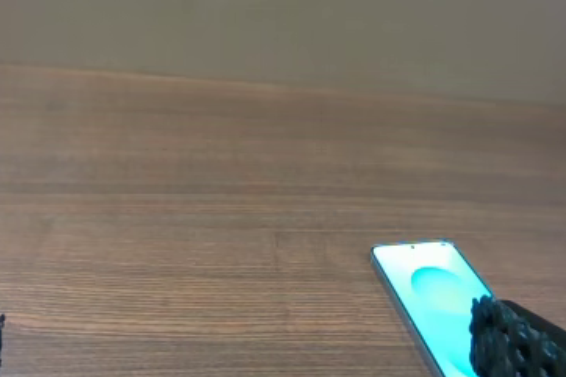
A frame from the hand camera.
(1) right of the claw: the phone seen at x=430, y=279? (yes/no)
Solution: Yes.
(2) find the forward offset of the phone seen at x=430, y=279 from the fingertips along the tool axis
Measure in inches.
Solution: Approx. 8 inches.
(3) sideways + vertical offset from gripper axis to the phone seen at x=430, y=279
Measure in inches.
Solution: Right: 5 inches and down: 7 inches.
